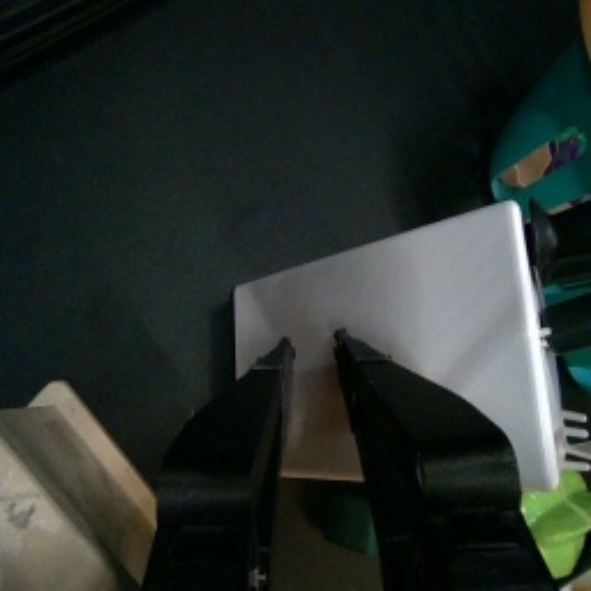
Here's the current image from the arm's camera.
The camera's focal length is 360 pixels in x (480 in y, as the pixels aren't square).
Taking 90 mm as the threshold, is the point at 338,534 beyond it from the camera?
yes
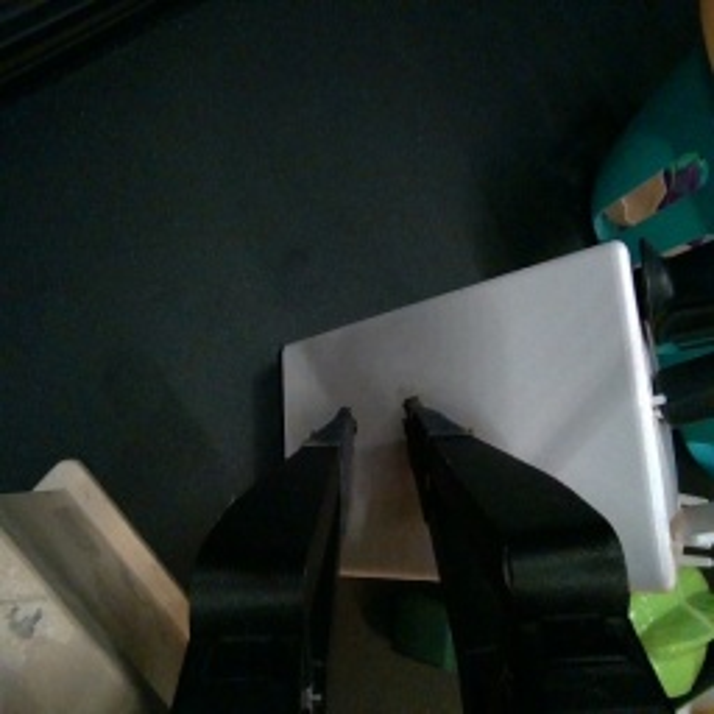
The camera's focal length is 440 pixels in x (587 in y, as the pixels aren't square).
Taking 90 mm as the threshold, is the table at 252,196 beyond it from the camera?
yes
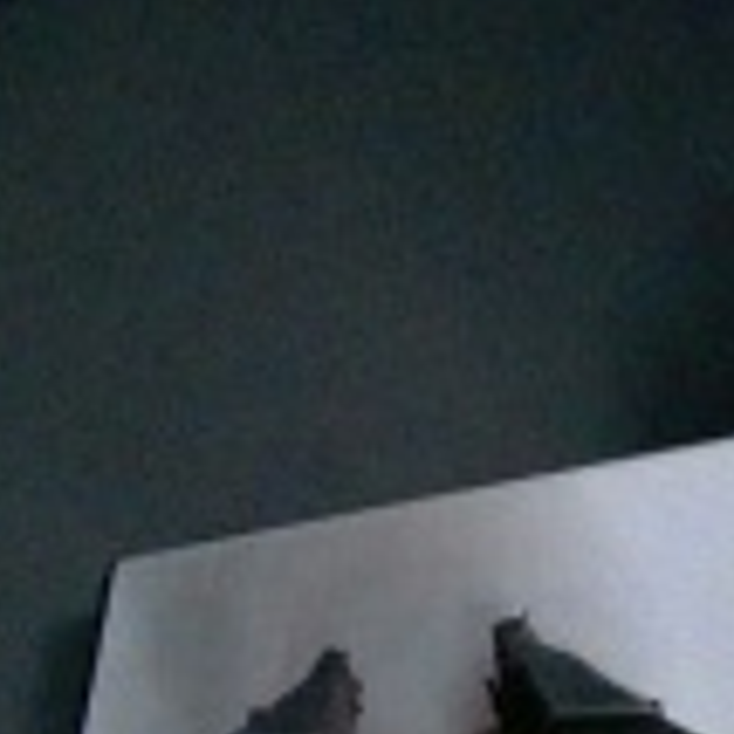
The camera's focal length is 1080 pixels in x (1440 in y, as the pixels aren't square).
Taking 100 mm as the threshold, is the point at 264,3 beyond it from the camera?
yes
